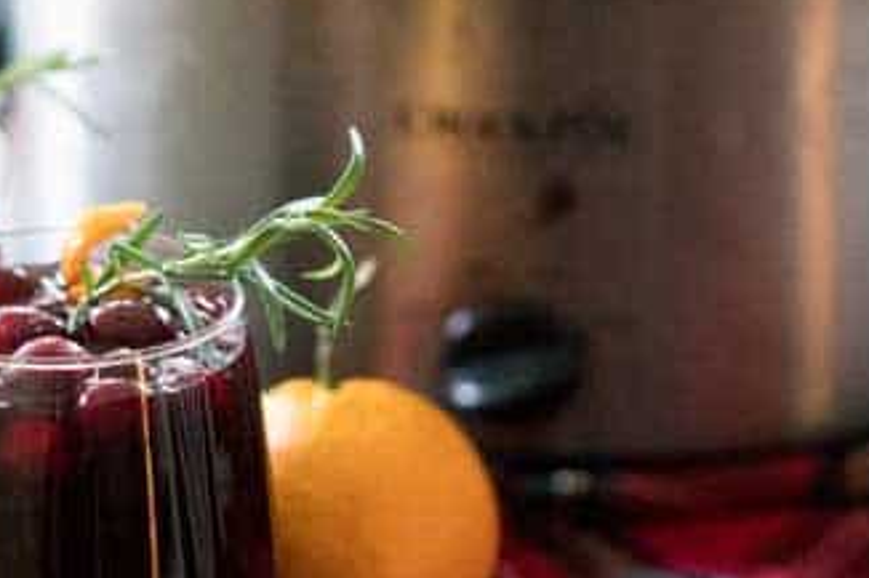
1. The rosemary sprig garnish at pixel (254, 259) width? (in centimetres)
3.3cm
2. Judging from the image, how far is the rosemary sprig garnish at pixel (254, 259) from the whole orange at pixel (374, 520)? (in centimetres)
8.9cm
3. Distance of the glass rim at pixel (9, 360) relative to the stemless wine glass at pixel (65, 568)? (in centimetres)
4.1cm
